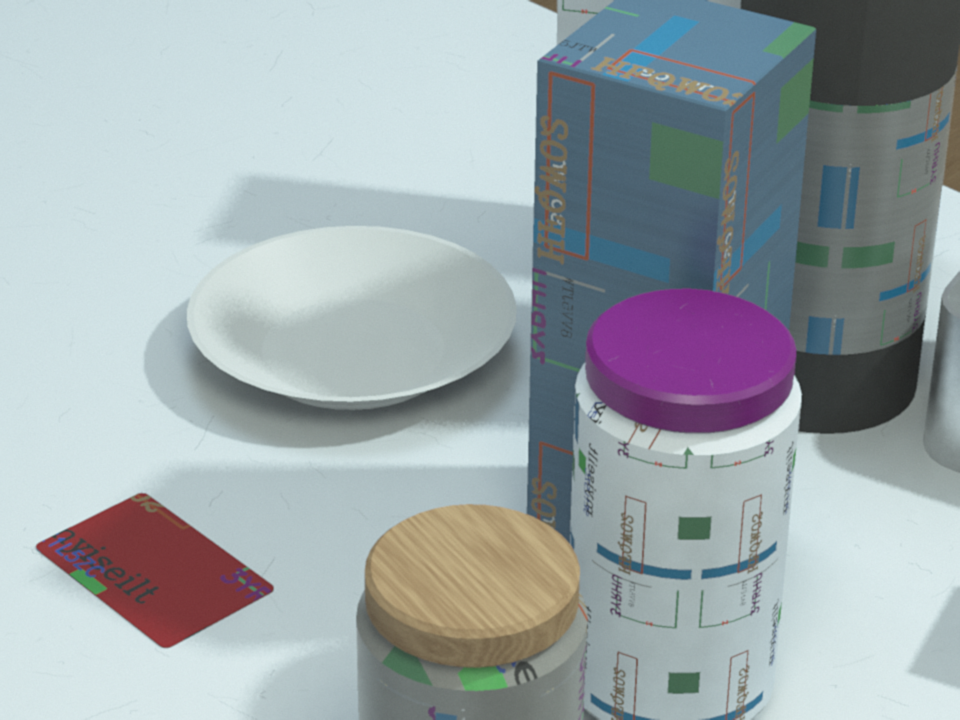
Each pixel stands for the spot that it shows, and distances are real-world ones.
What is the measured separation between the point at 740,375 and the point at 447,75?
54.4 cm

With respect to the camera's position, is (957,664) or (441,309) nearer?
(957,664)

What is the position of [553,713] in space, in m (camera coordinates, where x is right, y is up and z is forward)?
(0.023, -0.110, 0.785)

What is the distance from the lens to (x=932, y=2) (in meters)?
0.961

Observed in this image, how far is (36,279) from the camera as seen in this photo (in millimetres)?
1161

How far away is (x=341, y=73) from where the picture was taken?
1339 millimetres

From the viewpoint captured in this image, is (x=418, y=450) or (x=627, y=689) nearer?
(x=627, y=689)

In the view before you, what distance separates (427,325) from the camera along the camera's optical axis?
3.685ft

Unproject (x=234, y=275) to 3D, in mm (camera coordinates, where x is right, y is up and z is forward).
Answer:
(-110, 38, 1127)

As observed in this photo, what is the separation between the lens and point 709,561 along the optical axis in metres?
0.848

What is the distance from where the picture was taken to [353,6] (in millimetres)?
1408

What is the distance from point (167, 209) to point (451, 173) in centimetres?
14.2

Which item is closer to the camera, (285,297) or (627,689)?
(627,689)

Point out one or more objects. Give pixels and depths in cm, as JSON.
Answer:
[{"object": "plate", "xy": [351, 315], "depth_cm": 113.0}]

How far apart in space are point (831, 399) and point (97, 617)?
31.8cm

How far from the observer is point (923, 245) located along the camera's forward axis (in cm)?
103.1

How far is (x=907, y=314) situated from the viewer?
104.4cm

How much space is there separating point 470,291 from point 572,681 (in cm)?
36.3
